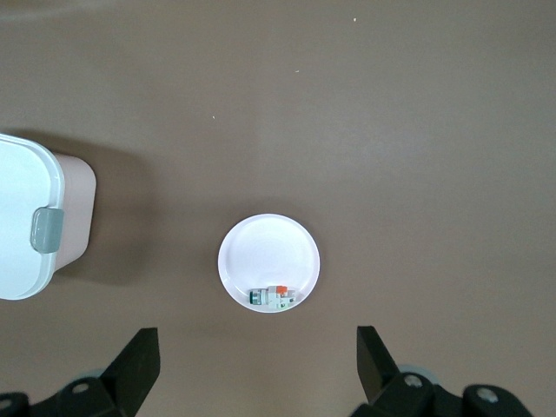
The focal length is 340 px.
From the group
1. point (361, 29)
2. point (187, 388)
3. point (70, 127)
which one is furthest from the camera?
point (187, 388)

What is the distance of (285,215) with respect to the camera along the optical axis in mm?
615

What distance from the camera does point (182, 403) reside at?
0.667 metres

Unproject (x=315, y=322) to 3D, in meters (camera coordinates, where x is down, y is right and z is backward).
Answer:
(0.214, 0.068, -0.636)

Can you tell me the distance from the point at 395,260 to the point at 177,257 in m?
0.405

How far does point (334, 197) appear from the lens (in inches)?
23.92

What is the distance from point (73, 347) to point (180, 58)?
593 mm

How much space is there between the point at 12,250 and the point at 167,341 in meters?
0.310

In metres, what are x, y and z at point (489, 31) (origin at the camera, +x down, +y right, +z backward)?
(-0.302, 0.355, -0.565)

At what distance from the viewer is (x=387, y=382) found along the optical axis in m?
0.111

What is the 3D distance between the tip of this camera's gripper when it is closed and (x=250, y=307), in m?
0.468

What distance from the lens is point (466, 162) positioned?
592 millimetres

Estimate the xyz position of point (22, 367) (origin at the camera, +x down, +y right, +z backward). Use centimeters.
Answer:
(31.6, -51.8, -67.0)

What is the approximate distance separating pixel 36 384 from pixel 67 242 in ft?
1.194

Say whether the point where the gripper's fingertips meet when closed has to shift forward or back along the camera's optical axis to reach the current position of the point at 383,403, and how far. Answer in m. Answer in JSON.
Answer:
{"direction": "back", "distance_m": 0.072}

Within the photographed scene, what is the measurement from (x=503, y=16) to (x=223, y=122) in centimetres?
50.7

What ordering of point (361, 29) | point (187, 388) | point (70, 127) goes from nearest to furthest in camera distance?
point (361, 29)
point (70, 127)
point (187, 388)

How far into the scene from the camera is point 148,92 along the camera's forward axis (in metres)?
0.598

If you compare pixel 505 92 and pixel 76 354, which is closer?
pixel 505 92

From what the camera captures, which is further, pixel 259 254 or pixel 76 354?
pixel 76 354

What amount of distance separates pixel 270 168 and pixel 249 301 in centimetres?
24.4

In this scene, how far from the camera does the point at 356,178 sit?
602 millimetres

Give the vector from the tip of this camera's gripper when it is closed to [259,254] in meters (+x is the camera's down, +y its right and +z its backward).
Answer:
(0.023, -0.027, -0.454)

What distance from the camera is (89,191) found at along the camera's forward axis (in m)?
0.587

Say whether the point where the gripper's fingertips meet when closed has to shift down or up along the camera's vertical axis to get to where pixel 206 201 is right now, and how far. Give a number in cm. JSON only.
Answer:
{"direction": "up", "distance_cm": 7.6}

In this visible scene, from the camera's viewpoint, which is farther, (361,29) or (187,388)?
(187,388)

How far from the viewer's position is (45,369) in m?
0.669
